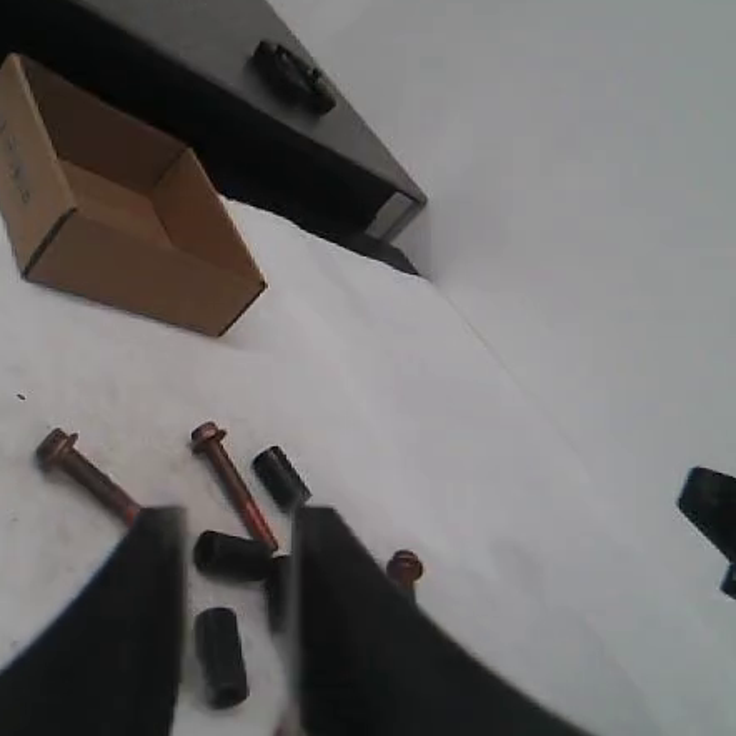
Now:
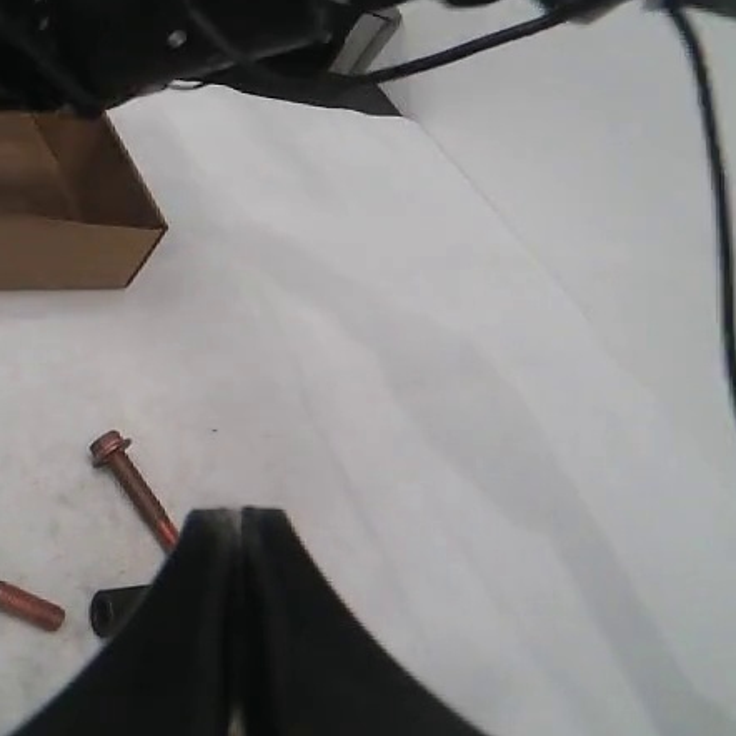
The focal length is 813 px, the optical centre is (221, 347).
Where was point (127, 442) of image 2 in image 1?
[222, 433]
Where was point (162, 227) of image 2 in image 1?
[261, 284]
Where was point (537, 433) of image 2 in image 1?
[546, 543]
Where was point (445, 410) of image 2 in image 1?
[468, 501]
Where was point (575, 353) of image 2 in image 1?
[576, 493]
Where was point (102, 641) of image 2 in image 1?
[201, 575]
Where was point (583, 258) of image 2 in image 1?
[584, 414]
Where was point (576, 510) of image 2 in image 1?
[582, 611]
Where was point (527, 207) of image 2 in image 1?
[535, 366]
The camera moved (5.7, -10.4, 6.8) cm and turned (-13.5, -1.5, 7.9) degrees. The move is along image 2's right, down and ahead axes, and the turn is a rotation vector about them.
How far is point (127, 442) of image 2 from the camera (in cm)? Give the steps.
Same point in image 1: (222, 433)
Lens distortion: small
Corrected for the turn = (222, 433) rotated by (13.5, 1.5, -7.9) degrees = (242, 239)
Disparity in y = 239 - 442 = -203 px
Pixels from centre = 239 - 347 = -108 px
Depth = (focal length * move down - pixels from centre * move ahead) / disparity = (813 * (-10.4) - (-108) * 6.8) / (-203) = (-8455.2 - (-734.4)) / (-203) = -7720.8 / (-203) = 38.0 cm
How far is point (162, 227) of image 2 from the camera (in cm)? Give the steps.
Same point in image 1: (261, 284)
Lens distortion: small
Corrected for the turn = (261, 284) rotated by (13.5, 1.5, -7.9) degrees = (262, 77)
Disparity in y = 77 - 227 = -150 px
Pixels from centre = 77 - 347 = -270 px
Depth = (focal length * move down - pixels from centre * move ahead) / disparity = (813 * (-10.4) - (-270) * 6.8) / (-150) = (-8455.2 - (-1836)) / (-150) = -6619.2 / (-150) = 44.1 cm
